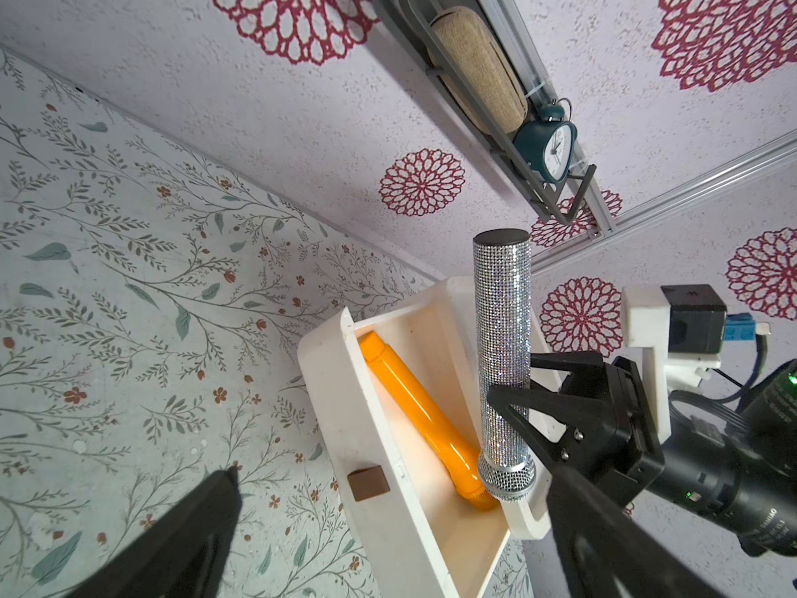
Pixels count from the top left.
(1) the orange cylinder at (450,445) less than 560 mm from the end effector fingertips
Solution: yes
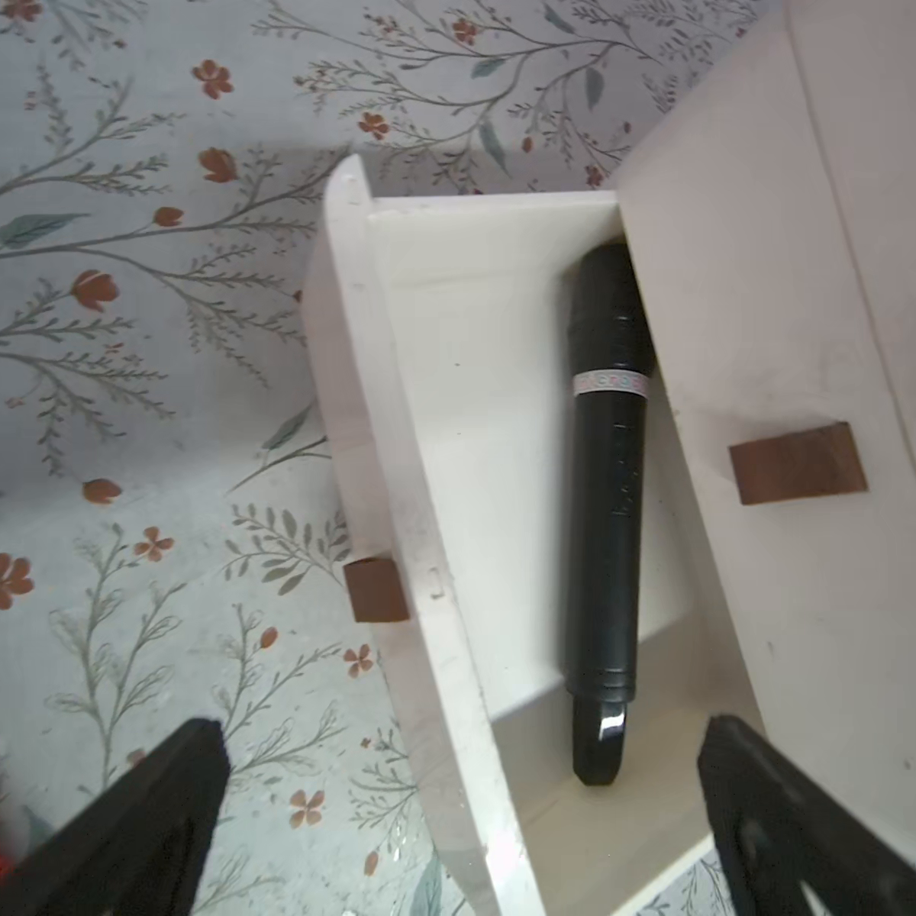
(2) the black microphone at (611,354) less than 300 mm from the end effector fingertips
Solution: yes
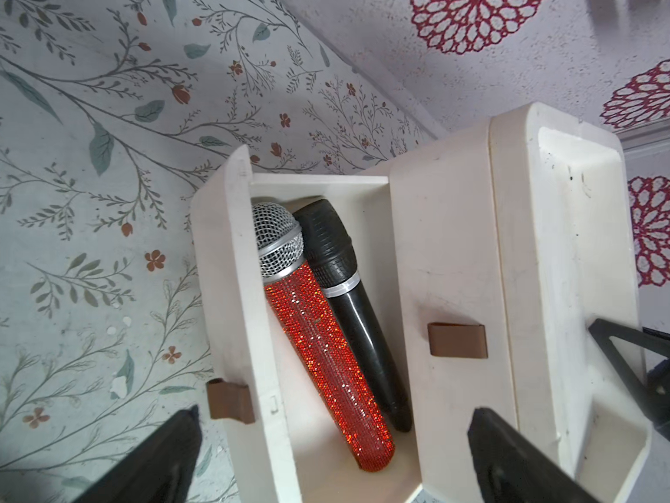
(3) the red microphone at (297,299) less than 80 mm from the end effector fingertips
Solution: no
